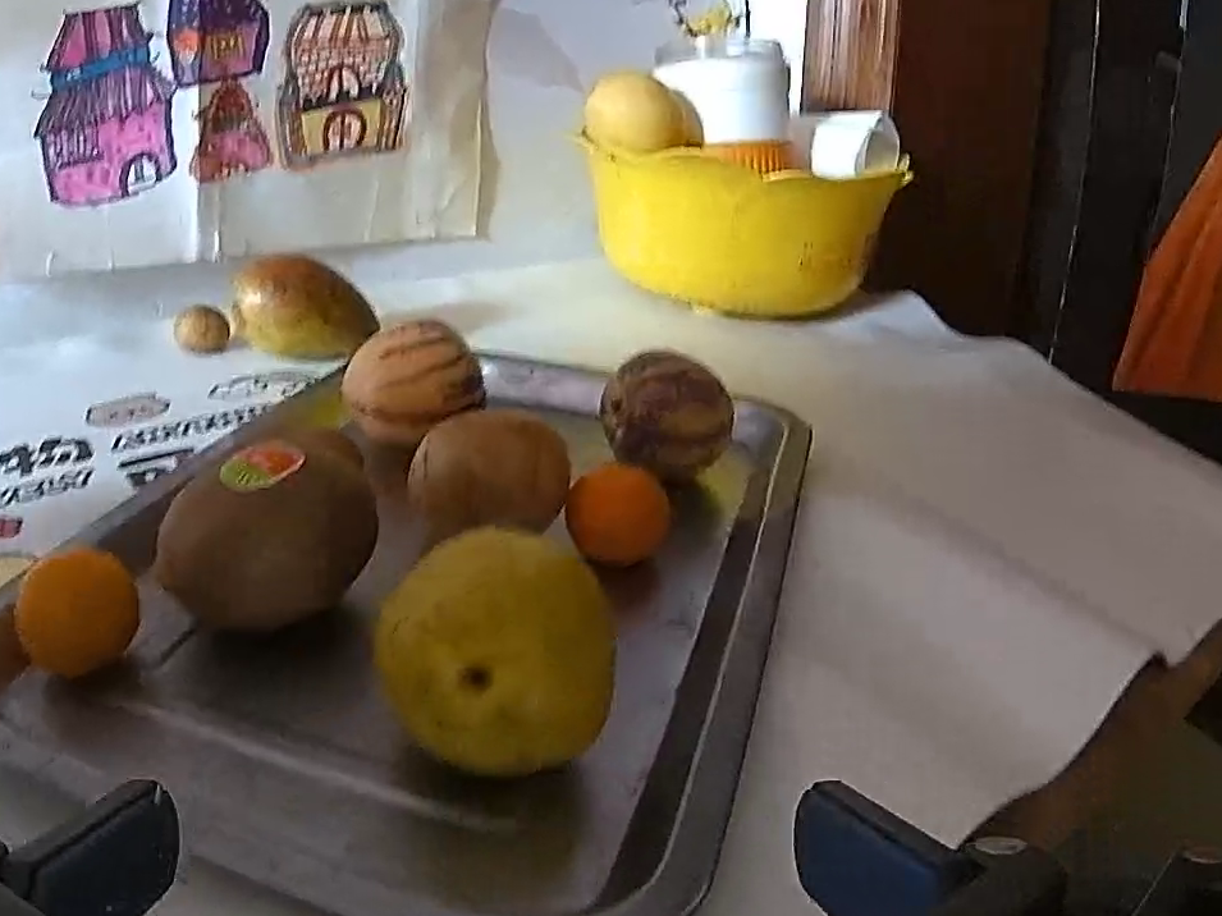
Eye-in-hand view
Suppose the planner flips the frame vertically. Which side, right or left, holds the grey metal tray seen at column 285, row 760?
Left
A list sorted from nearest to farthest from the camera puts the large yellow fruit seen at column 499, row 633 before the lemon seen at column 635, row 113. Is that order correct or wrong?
Correct
